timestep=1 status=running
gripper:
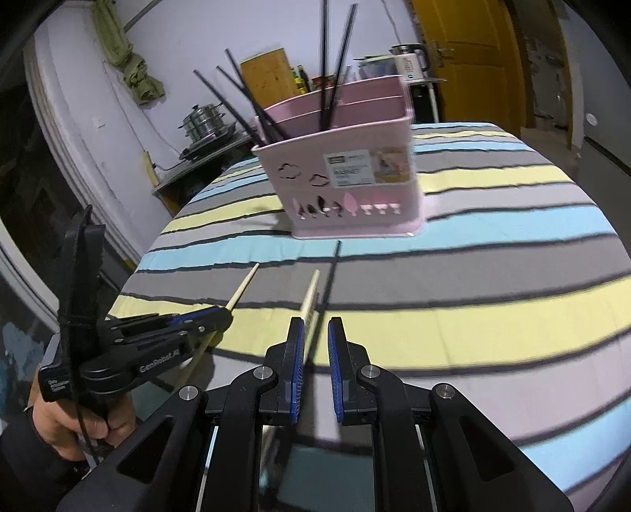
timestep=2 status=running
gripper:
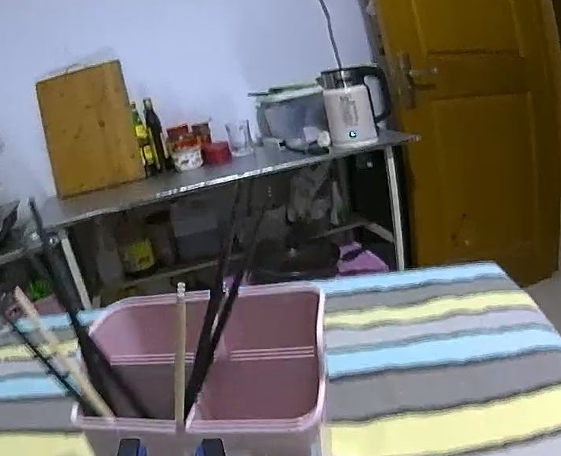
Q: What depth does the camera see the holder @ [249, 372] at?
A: 26.9 centimetres
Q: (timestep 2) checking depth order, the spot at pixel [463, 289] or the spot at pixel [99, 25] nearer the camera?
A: The spot at pixel [463, 289]
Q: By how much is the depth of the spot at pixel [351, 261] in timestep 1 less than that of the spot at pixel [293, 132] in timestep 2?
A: 142.7 centimetres
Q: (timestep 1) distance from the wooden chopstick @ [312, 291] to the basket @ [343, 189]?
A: 9.5 centimetres
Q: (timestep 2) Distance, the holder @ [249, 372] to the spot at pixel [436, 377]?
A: 21.0 centimetres
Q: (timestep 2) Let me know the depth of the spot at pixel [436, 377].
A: 40.1 centimetres
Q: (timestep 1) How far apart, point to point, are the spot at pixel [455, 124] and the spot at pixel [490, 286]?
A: 47.7 centimetres
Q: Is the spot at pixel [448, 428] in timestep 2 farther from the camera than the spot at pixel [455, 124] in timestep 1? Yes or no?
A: No
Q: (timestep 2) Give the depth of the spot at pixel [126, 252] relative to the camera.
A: 160.3 centimetres
